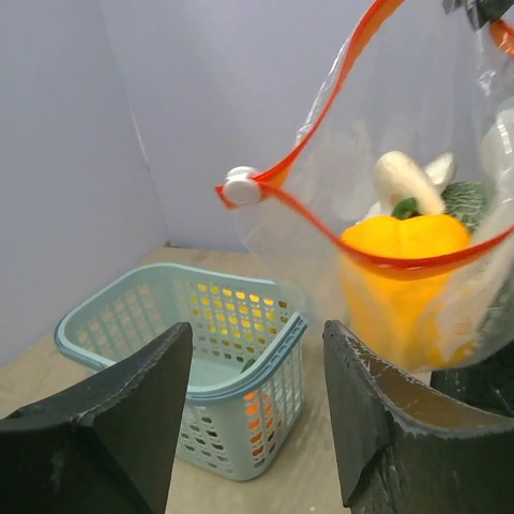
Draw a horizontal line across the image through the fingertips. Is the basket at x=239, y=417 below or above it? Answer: Below
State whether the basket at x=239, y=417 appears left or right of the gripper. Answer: Left
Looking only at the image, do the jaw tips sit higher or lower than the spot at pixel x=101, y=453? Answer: Higher
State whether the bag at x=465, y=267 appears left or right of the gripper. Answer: Right
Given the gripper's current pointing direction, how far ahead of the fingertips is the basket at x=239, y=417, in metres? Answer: ~0.076 metres
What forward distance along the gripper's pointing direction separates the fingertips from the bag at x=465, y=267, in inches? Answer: ~0.8 inches
